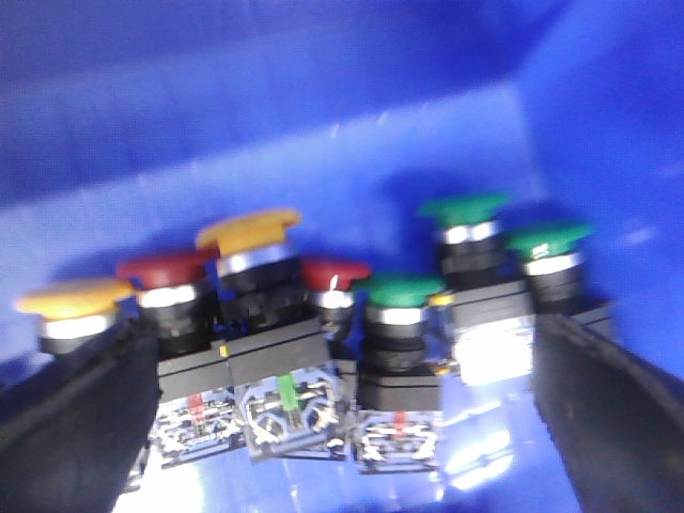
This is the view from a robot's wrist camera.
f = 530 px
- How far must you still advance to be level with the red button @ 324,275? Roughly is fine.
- approx. 8 centimeters
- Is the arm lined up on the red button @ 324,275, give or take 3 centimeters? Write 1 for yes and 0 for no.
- 1
